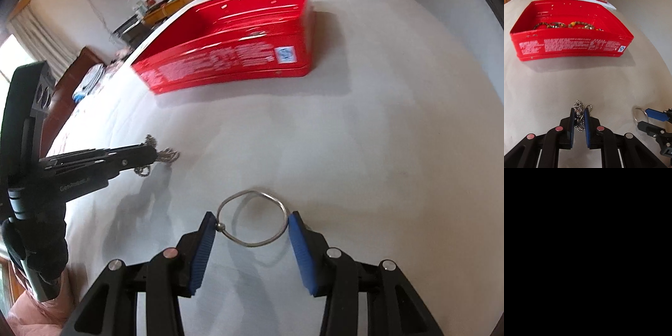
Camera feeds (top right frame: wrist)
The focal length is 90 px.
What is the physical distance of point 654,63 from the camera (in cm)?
29.3

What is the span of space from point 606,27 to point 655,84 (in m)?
0.239

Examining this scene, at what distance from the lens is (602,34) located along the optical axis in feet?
0.489

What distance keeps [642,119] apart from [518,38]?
27.5 centimetres

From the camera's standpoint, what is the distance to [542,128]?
0.112 metres

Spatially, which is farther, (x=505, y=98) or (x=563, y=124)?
(x=505, y=98)

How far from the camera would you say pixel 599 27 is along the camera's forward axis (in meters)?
0.278

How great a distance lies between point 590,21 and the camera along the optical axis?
0.289 m

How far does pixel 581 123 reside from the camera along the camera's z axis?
0.114m

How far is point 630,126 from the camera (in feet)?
0.500

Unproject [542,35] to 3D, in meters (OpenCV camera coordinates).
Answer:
(-0.068, -0.075, 0.118)

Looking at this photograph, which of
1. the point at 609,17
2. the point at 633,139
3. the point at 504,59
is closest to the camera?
the point at 633,139

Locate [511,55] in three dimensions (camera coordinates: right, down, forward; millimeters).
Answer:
(-165, -65, 145)

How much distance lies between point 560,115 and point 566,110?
0.011 metres

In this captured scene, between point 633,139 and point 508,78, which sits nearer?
point 633,139

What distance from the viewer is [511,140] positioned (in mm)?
86

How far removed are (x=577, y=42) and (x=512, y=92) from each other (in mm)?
145

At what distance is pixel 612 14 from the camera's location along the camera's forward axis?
0.223m

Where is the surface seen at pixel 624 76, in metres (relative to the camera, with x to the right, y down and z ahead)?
(0.084, -0.018, 0.203)

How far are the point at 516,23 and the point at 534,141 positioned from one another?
18.9cm

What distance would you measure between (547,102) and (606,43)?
0.509ft

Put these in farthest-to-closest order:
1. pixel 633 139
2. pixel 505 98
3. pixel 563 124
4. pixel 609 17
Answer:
pixel 609 17 > pixel 505 98 > pixel 563 124 > pixel 633 139

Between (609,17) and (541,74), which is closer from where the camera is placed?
(541,74)
